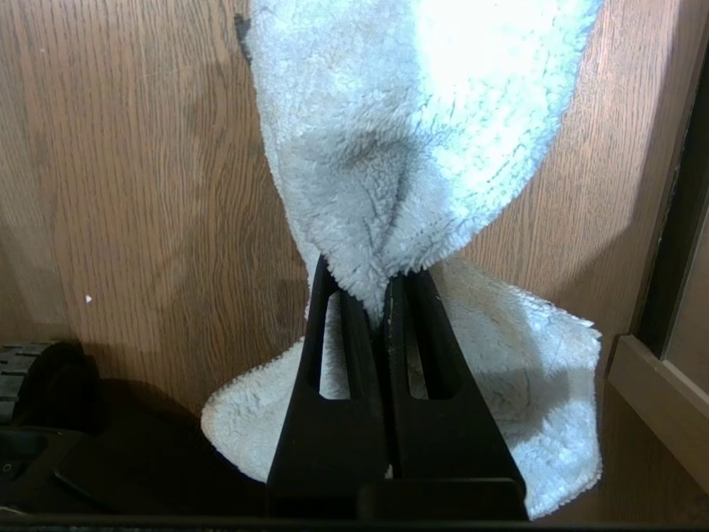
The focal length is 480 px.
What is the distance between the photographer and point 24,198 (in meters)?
0.46

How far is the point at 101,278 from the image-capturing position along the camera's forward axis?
492mm

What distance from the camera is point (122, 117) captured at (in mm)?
435

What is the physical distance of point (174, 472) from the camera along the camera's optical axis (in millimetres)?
439

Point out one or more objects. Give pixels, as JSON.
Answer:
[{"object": "cloth", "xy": [402, 148]}]

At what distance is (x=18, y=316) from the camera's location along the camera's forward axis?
1.663ft

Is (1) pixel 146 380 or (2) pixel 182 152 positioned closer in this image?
(2) pixel 182 152

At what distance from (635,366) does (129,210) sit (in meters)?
0.55

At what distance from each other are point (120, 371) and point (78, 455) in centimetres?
20.1

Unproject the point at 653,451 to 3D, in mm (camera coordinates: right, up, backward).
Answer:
(370, -231, -601)

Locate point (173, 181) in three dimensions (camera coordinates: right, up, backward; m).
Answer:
(-0.180, 0.084, -0.458)

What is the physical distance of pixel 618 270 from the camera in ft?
1.67

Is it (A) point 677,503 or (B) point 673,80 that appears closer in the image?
(B) point 673,80

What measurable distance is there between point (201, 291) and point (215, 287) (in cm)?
1.5

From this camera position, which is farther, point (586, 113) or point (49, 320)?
point (49, 320)

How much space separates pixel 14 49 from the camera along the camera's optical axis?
0.41 meters

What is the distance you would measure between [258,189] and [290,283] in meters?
0.10

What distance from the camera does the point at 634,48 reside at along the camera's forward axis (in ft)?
1.42
